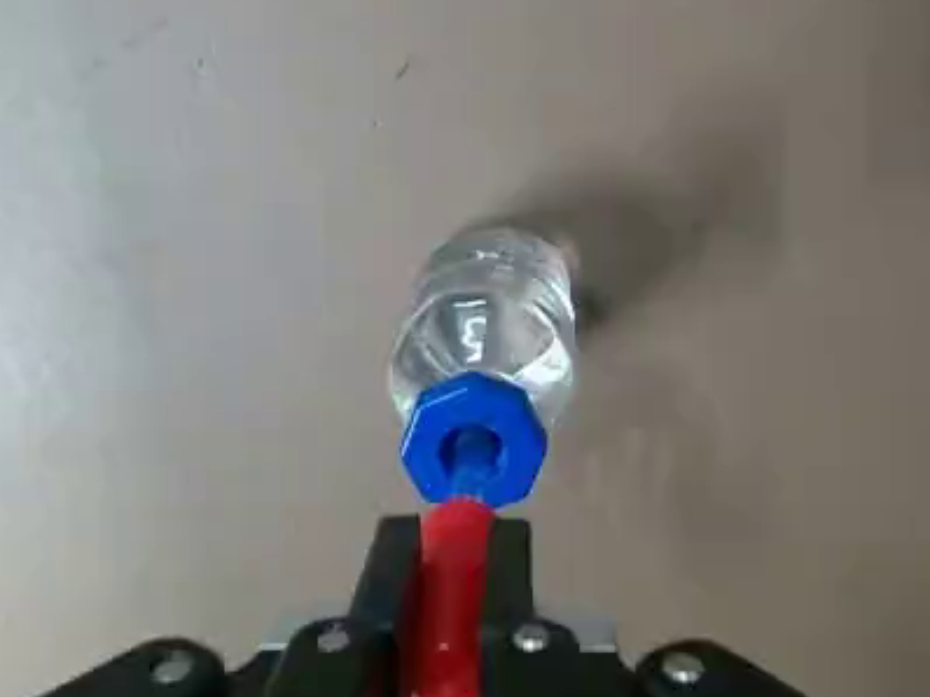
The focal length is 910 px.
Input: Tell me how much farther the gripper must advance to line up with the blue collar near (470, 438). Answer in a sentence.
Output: The gripper's remaining advance to be level with the blue collar near (470, 438) is 7.1 centimetres.
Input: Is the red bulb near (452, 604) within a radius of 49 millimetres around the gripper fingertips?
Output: yes
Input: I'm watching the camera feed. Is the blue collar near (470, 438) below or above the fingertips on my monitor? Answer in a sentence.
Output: The blue collar near (470, 438) appears above the fingertips in the camera image.
